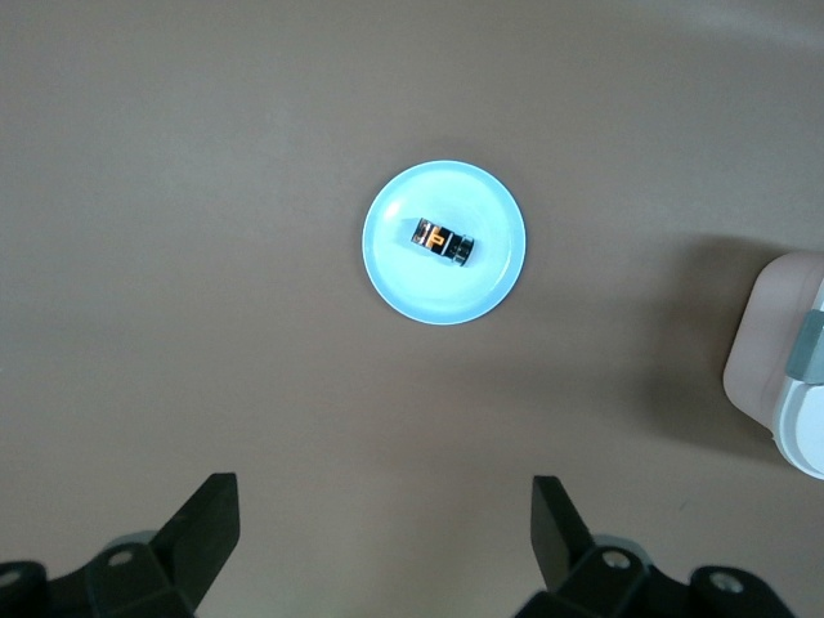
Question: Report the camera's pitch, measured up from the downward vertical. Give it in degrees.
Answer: 9°

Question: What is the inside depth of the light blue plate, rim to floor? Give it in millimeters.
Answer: 13 mm

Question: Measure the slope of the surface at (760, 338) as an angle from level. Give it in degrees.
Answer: 81°

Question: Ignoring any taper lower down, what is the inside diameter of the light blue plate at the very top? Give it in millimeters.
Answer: 172 mm

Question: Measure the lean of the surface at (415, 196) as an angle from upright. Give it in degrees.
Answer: 84°

